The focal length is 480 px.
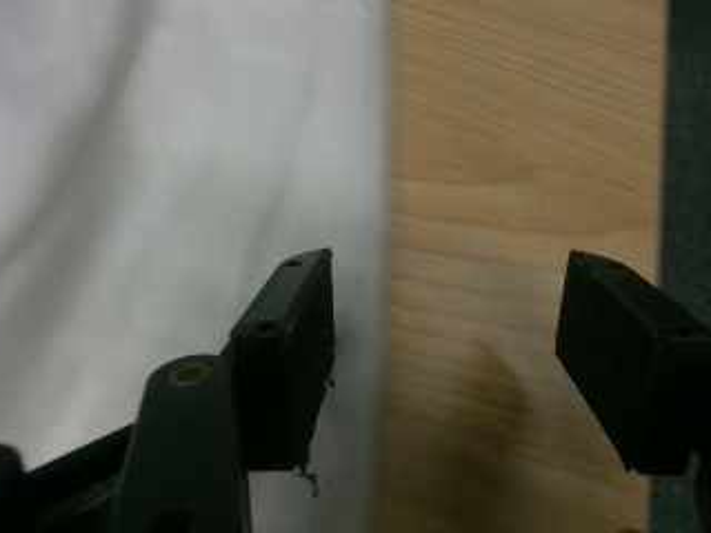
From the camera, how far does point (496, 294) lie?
0.424 ft

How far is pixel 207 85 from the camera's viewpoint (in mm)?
145

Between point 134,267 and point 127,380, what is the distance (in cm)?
2.9

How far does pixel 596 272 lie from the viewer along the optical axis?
0.265 feet

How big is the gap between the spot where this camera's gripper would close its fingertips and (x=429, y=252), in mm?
24

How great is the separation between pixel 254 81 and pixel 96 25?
0.160 feet

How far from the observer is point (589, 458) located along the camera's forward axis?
0.116 m

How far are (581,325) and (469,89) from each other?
99 mm

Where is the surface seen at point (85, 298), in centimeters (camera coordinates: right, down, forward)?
(-6.6, 0.8, 12.5)

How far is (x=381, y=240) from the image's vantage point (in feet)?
0.437

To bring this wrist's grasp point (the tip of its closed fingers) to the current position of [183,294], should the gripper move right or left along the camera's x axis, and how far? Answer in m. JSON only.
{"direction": "left", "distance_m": 0.062}

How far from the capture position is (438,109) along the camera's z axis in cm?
15.2

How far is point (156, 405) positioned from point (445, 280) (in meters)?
0.086

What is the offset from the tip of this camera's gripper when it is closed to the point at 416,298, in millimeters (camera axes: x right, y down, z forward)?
(-3, 2, 17)

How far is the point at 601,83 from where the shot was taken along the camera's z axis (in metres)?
0.162

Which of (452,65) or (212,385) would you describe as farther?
(452,65)

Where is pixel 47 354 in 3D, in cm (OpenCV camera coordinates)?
(-7.1, 2.0, 11.9)

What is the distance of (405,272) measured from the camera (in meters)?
0.130

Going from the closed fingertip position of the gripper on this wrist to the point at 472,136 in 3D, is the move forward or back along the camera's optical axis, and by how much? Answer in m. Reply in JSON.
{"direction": "forward", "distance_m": 0.037}

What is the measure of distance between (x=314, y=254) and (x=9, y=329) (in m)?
0.080

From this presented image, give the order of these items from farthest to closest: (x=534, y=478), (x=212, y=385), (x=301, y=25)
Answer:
(x=301, y=25) → (x=534, y=478) → (x=212, y=385)

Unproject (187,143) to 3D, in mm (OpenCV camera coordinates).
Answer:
(-47, -35, 140)

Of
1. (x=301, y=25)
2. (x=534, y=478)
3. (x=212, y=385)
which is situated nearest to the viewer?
(x=212, y=385)

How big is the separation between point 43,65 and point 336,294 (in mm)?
104

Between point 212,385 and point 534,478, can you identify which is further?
point 534,478

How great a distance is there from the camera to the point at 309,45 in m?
0.152

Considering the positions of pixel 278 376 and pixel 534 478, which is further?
pixel 534 478
